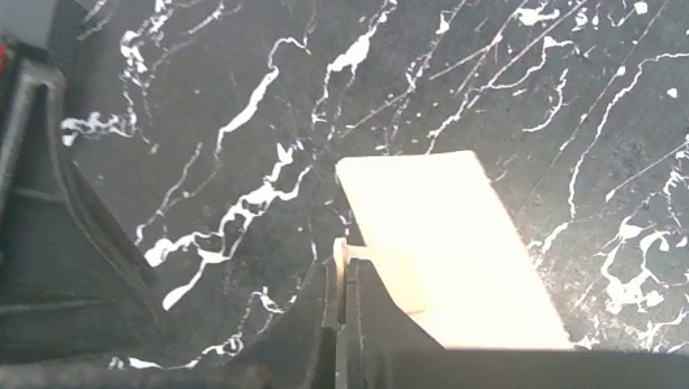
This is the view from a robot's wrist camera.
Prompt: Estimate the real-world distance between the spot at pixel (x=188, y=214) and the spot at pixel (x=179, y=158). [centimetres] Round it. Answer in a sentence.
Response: I get 4 cm.

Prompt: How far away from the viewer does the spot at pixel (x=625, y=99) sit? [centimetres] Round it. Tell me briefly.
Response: Somewhere near 29 cm.

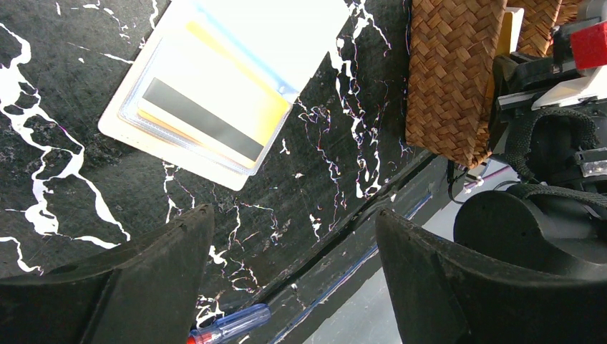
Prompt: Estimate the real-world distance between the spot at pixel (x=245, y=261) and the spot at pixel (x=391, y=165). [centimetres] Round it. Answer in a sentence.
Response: I get 20 cm.

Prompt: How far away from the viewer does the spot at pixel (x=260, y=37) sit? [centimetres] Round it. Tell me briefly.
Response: Somewhere near 19 cm.

